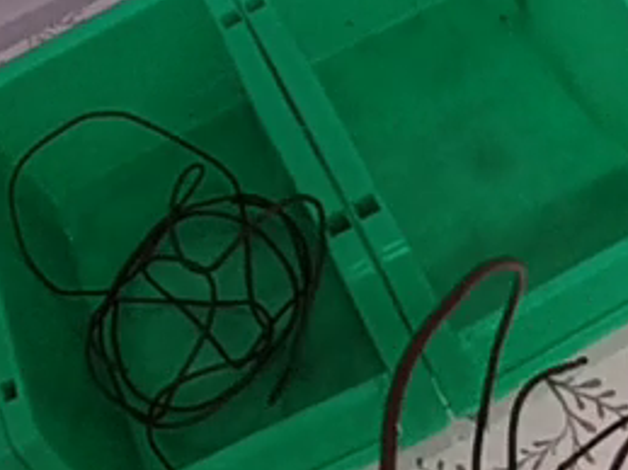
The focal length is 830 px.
### From where this photo was taken, how far away is the spot at [95, 39], in cm? A rough figure will do.
29 cm

### what is distance of the spot at [563, 241] to the camera
Measure in cm. A rough figure will do.
30 cm

### Say which is nearer to the lens: the spot at [527, 442] or the spot at [360, 13].
The spot at [527, 442]

### Kindly provide the distance between the spot at [469, 262] and the spot at [563, 241]. Measure in cm. A rough figure will do.
4 cm

### The spot at [617, 102] and the spot at [527, 442]: distance, in cm? A rough figure will do.
13 cm

### What's the z-distance of the spot at [561, 393] from the camera, in cm? A rough figure will do.
28 cm

### Could you estimate how far the spot at [469, 262] is from the camera, in cm? A rough figure will do.
30 cm

### Kindly provide the distance between the spot at [561, 393] and the spot at [95, 39]. Measure in cm. A rough figure will do.
21 cm

